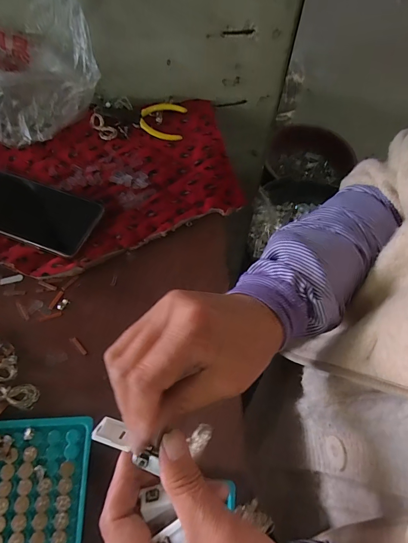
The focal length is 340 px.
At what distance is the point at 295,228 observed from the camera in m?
0.311

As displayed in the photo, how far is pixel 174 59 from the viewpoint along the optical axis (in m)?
0.461

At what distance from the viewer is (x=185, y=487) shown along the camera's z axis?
19.6 cm

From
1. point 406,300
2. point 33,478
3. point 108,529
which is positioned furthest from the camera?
point 33,478

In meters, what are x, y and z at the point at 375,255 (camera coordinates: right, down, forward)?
(0.146, -0.014, 0.289)

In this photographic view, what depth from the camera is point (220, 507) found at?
0.639 ft

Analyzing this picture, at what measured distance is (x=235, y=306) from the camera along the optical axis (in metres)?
0.223

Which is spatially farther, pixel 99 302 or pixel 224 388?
pixel 99 302

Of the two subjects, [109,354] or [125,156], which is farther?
[125,156]

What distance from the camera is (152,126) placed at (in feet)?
1.555

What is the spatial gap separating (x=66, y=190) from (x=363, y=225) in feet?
1.118

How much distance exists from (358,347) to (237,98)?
422 millimetres

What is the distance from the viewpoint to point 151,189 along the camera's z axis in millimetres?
423

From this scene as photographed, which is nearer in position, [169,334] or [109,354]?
[169,334]

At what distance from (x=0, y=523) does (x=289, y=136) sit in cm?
141.9

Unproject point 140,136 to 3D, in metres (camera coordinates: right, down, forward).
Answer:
(-0.090, -0.190, 0.474)

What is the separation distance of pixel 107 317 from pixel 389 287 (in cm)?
26.5

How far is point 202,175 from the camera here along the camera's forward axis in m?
0.428

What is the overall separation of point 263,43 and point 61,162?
0.311 metres

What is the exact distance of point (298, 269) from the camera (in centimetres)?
26.5

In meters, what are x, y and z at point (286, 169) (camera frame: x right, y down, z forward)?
(0.350, -0.432, 1.432)

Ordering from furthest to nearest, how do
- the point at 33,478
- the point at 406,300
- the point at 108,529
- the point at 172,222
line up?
the point at 172,222 > the point at 33,478 > the point at 406,300 > the point at 108,529

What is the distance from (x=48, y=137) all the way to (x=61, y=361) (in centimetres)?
29.4
